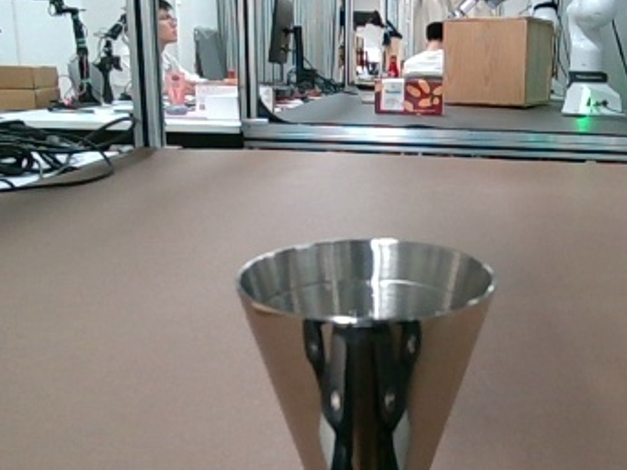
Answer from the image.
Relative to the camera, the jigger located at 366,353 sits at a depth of 108 millimetres.
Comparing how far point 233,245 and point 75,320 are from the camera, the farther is point 233,245.
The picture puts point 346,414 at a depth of 113 millimetres.
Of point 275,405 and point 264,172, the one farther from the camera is point 264,172.
